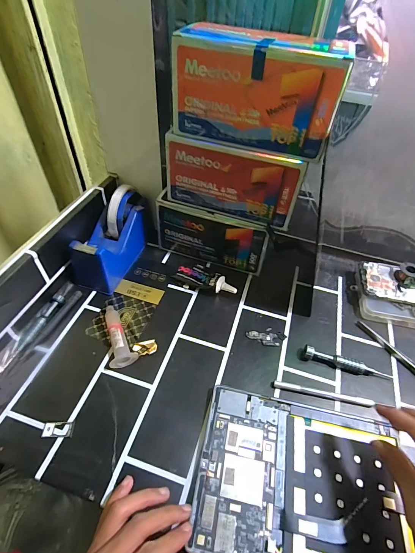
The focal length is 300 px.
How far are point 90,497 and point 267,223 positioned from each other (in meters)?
0.36

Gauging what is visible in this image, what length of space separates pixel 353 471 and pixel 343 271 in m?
0.29

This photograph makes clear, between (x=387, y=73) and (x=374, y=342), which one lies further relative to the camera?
(x=374, y=342)

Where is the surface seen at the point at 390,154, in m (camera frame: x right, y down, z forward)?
(0.245, -0.163, 0.397)

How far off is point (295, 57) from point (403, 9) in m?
0.14

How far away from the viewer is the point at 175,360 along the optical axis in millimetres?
376

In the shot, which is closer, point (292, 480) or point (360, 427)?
point (292, 480)

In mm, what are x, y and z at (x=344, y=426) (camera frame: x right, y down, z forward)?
(153, 166, 331)

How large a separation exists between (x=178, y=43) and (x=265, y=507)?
0.46 m

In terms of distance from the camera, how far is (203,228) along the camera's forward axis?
0.44 metres

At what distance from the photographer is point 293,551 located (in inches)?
10.30

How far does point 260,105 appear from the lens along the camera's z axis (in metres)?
0.31

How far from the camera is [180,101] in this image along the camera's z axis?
1.100ft

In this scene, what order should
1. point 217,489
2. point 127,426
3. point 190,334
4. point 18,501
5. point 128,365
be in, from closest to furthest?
point 217,489, point 127,426, point 128,365, point 190,334, point 18,501

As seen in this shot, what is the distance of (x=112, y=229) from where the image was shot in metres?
0.44

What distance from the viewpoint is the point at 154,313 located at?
42.1 cm

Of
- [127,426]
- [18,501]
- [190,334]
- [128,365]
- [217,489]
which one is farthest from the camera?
[18,501]

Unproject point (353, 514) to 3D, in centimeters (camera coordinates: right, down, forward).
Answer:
(13.6, 22.2, 27.7)

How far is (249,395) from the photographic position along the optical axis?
0.35 metres

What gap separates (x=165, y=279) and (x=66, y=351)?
16.7 centimetres

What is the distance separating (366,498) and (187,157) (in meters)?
0.42

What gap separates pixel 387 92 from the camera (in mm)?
355
